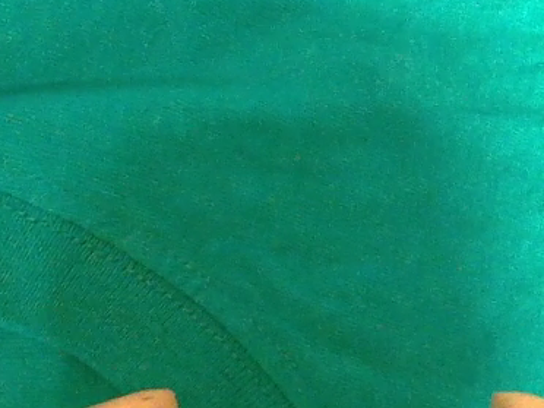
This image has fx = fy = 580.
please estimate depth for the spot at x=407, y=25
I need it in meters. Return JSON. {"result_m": 0.115}
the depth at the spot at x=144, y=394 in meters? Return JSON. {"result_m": 0.089}
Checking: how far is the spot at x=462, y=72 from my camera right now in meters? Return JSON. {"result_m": 0.115}
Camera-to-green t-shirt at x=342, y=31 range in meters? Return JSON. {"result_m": 0.114}
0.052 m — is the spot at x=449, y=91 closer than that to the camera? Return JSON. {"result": false}
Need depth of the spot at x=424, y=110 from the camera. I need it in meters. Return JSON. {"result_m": 0.115}
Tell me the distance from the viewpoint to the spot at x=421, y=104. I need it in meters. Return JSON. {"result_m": 0.115}
